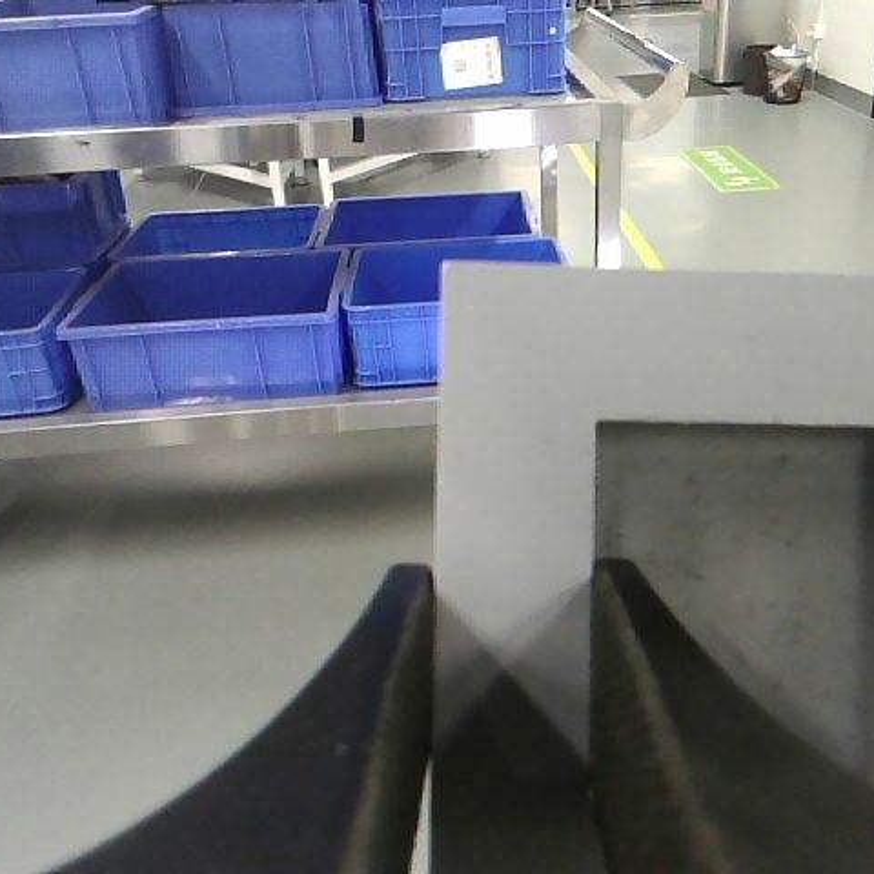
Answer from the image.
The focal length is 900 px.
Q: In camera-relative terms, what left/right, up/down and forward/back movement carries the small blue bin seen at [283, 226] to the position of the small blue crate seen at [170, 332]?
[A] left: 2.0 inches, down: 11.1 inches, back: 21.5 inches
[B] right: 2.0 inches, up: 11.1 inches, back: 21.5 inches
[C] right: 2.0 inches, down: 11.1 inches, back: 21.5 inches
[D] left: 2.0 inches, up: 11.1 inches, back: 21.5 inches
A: A
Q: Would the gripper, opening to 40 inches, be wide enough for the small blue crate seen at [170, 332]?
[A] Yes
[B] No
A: A
